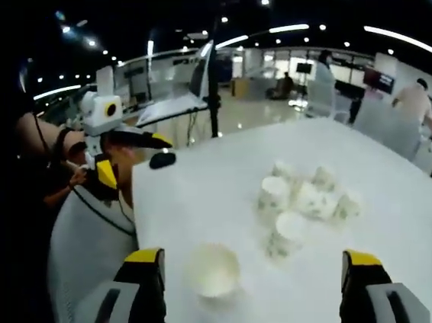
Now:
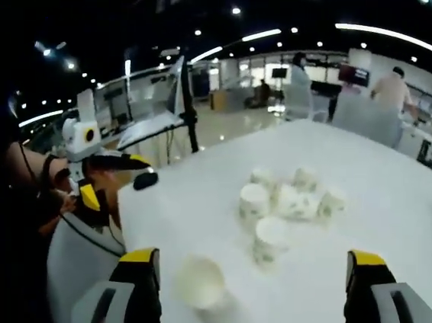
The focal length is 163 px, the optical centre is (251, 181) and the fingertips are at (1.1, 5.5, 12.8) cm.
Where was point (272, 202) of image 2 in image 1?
[292, 197]
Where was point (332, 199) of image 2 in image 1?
[349, 202]
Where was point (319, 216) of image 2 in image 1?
[335, 217]
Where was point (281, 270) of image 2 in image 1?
[294, 266]
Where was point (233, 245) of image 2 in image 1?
[248, 236]
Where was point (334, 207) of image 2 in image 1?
[350, 211]
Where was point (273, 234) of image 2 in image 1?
[291, 229]
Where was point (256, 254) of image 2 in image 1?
[271, 248]
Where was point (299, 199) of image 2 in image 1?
[318, 198]
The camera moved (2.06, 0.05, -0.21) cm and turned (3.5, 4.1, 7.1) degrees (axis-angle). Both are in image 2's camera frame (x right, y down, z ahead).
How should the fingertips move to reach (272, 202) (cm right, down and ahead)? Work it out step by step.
Same point in image 1: (292, 197)
Lens distortion: too large to triangulate
Estimated depth ~ 30.6 cm
Right of the camera = (x - centre x) * depth / focal length = (272 - 251) * 30.6 / 163 = 3.9 cm
Down from the camera = (y - centre y) * depth / focal length = (202 - 181) * 30.6 / 163 = 3.9 cm
From the fingertips = (right, down, depth) - fingertips = (3.9, 3.9, 30.6) - (1.1, 5.5, 12.8) = (2.8, -1.6, 17.8) cm
Between the fingers? no
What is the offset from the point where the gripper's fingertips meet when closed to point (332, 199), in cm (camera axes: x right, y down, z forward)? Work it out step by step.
Same point in image 1: (349, 202)
Lens distortion: too large to triangulate
Estimated depth ~ 27.5 cm
Right of the camera ~ 15.0 cm
Down from the camera ~ 3.4 cm
From the fingertips = (right, down, depth) - fingertips = (15.0, 3.4, 27.5) - (1.1, 5.5, 12.8) = (13.9, -2.1, 14.7) cm
Between the fingers? no
